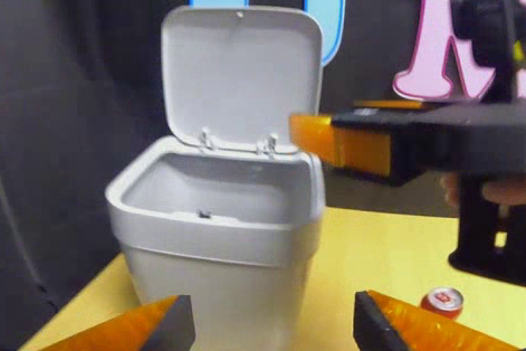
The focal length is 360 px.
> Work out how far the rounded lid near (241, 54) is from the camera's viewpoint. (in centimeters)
41.4 cm, roughly.
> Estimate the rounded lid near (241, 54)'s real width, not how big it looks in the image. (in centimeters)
It's about 19.7 cm across.
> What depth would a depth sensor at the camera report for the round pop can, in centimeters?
Roughly 40.6 cm.
